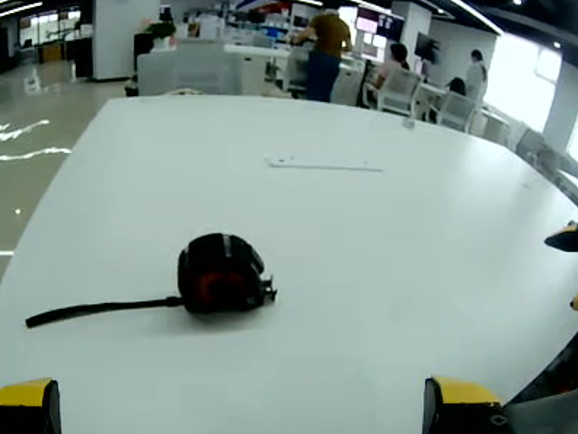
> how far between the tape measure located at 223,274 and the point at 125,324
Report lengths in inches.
4.9 inches
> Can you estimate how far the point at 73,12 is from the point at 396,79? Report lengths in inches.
240.3 inches
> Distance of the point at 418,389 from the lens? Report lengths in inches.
11.0 inches
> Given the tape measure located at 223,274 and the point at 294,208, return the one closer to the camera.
The tape measure located at 223,274
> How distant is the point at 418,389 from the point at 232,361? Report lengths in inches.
8.1 inches
